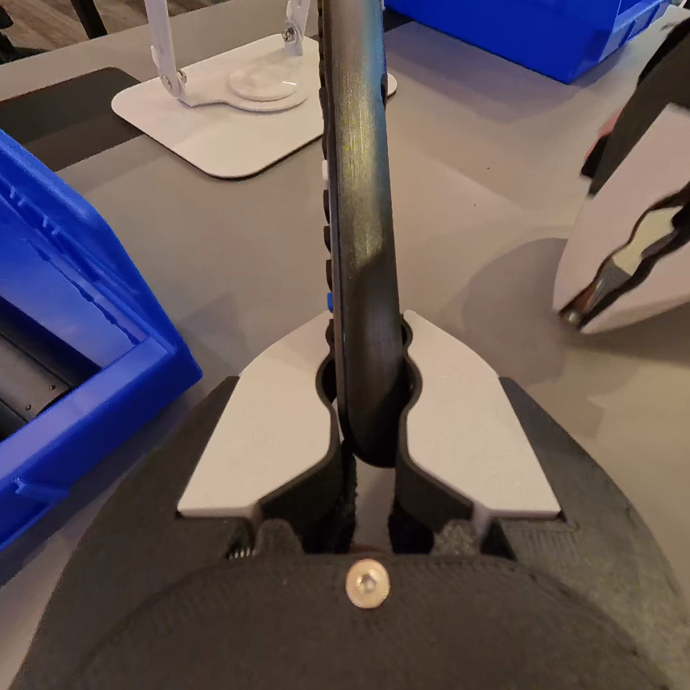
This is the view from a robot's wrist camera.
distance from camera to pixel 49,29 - 210 centimeters
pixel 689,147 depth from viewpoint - 13 centimeters
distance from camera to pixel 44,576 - 15 centimeters
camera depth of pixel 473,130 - 31 centimeters
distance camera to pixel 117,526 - 6 centimeters
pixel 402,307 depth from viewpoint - 21 centimeters
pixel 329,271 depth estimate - 12 centimeters
